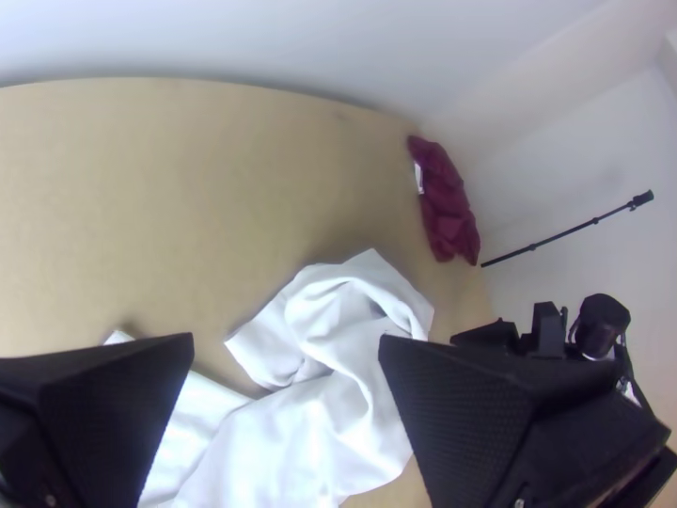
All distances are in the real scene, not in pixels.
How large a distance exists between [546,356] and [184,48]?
0.661 metres

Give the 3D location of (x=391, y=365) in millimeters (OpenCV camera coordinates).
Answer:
(19, 37, 103)

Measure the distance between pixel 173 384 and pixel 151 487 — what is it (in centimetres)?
21.8

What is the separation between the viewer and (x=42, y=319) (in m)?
0.179

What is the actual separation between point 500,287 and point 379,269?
1273 mm

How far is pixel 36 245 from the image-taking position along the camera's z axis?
0.190m

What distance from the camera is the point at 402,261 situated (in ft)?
1.699

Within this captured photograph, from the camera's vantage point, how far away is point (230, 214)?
13.36 inches

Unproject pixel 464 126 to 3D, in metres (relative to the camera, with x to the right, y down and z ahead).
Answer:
(0.528, -0.508, 1.178)

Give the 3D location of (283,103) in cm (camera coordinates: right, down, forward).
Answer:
(-7.9, -23.5, 46.4)

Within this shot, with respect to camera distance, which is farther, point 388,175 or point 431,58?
point 431,58

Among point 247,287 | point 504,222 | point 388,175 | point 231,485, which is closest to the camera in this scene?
point 231,485

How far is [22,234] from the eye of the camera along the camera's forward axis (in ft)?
0.596

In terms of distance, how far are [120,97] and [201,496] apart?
0.434 meters

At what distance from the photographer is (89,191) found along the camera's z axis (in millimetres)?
239

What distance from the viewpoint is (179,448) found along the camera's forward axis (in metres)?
0.221

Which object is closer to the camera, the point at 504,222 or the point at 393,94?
the point at 393,94

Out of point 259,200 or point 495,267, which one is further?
point 495,267

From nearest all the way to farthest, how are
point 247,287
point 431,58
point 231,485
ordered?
point 231,485 → point 247,287 → point 431,58

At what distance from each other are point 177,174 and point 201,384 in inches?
8.60

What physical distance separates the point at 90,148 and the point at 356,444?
0.386 metres

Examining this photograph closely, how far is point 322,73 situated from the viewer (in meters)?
0.615

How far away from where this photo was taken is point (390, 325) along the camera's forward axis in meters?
0.291
